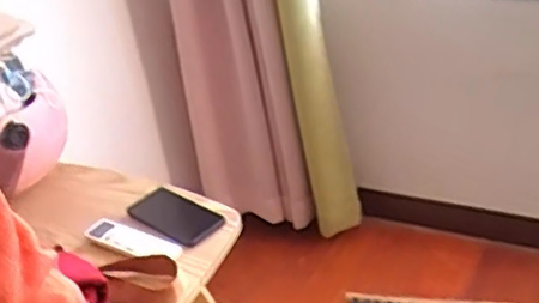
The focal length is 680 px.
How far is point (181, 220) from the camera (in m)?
1.127
